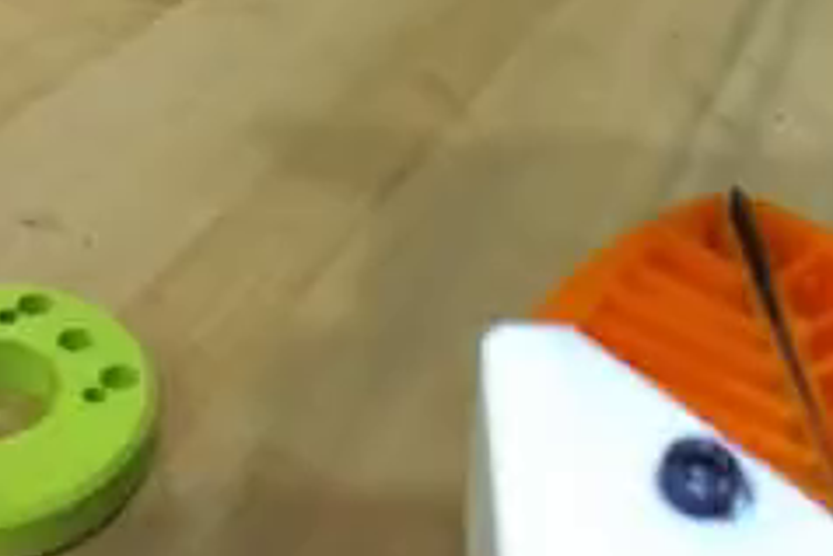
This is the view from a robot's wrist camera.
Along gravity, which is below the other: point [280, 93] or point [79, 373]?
point [280, 93]

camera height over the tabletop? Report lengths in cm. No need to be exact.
28

